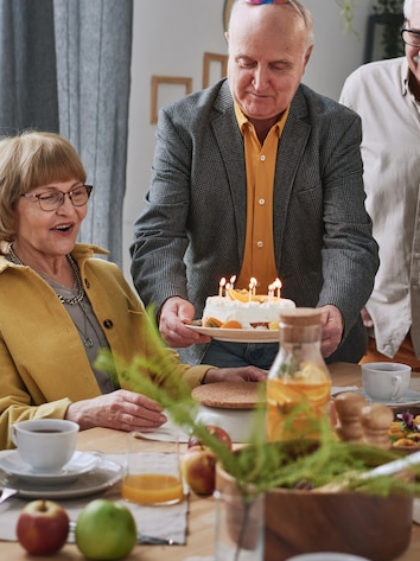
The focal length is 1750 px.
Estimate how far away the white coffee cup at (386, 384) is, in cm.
308.8
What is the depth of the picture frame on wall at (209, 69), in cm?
656.2
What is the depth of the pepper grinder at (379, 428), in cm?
254.0
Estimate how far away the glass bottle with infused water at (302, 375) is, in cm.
245.2
